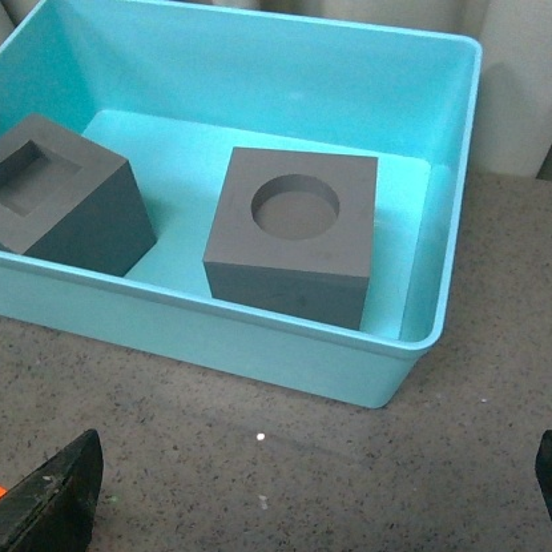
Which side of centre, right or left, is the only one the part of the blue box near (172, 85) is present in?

Left

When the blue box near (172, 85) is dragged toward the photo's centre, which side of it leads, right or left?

Right

